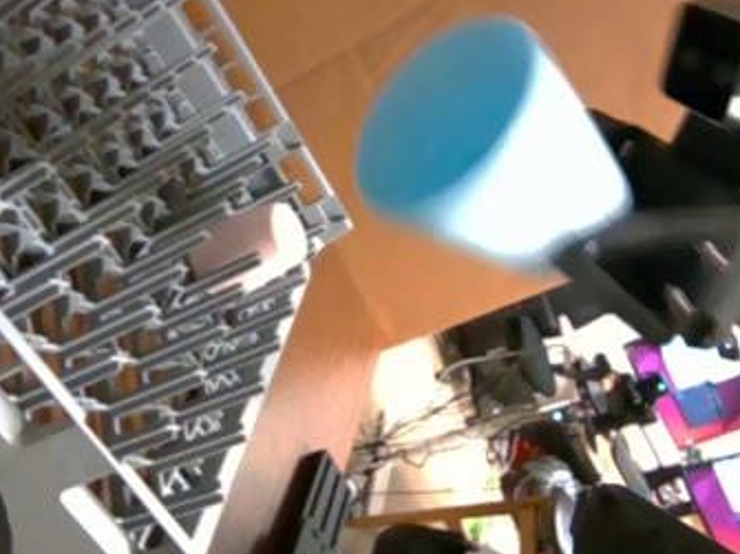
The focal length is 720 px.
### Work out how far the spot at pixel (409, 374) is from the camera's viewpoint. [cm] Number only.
354.5

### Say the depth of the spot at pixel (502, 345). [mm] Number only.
3646

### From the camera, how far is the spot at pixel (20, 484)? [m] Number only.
0.353

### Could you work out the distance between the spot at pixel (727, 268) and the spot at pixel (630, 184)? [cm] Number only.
6.4

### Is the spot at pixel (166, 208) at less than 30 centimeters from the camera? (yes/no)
no

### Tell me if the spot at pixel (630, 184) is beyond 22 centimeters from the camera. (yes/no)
yes

